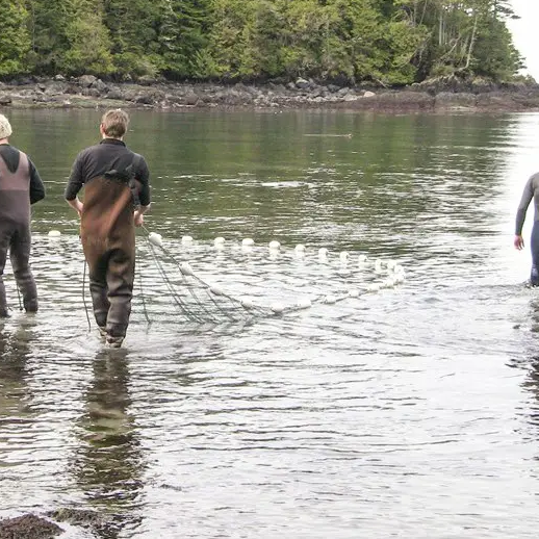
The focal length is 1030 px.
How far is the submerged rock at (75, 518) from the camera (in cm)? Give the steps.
Edges: (46, 514), (104, 520)
Physical size ≈ 37.5 cm
Apparent size = √((104 - 46)² + (520 - 514)²) = 58 px
Distance = focal length × physical size / apparent size = 1030 × 37.5 / 58 = 665.9 cm
